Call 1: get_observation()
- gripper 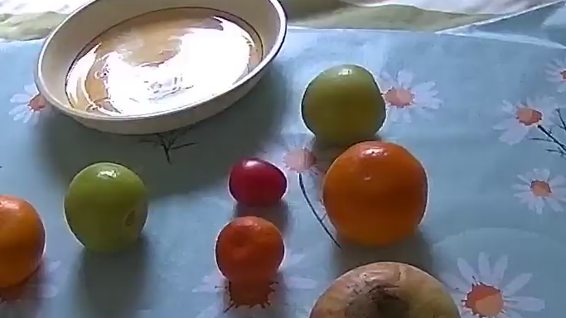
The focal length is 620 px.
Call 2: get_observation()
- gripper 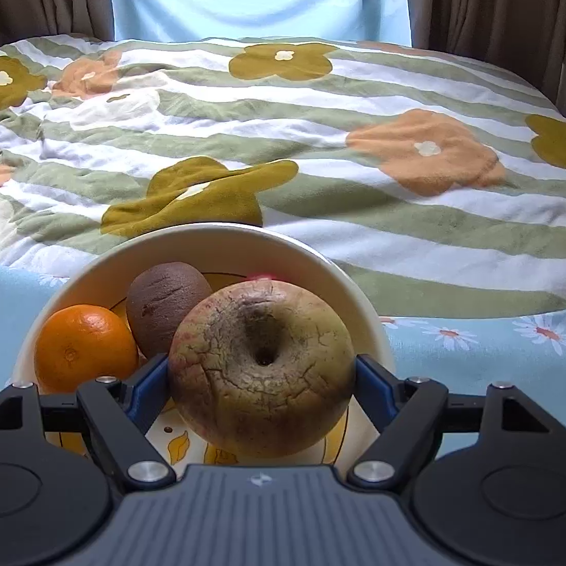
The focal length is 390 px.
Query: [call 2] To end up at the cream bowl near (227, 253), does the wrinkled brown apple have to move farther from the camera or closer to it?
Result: farther
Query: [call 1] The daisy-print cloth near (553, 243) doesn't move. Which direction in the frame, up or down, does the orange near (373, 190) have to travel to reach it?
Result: down
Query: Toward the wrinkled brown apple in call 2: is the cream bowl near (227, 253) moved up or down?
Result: down
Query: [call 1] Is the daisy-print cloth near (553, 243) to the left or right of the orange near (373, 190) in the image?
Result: right
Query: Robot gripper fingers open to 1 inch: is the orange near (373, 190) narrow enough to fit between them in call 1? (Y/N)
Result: N
